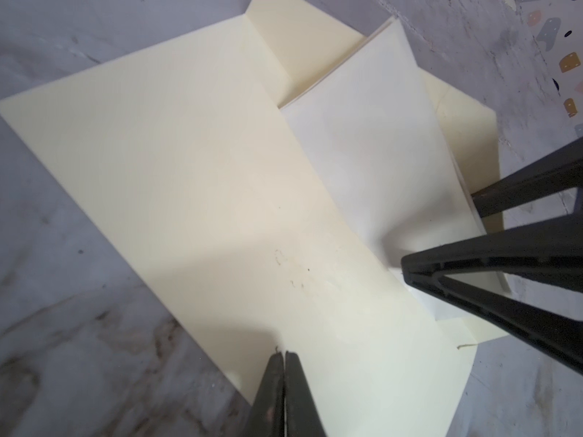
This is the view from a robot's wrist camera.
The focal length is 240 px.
distance the envelope located at (185, 170) and the point at (319, 221)
Answer in metres.
Around 0.063 metres.
Which would the camera see as farther away: the envelope located at (185, 170) or the point at (542, 127)?
Looks like the point at (542, 127).
Please verify whether the lens is less than 0.05 metres from the point at (20, 258). Reply YES or NO.
NO
Order the point at (319, 221) and the point at (187, 366) by distance to the camera: which is closest?
Looks like the point at (187, 366).
Between the point at (542, 127) and the point at (20, 258), what's the distance in metres?
0.448 metres or so.
How far is the point at (225, 47) from where the picture was taken in metres?
I'd estimate 0.120 metres.
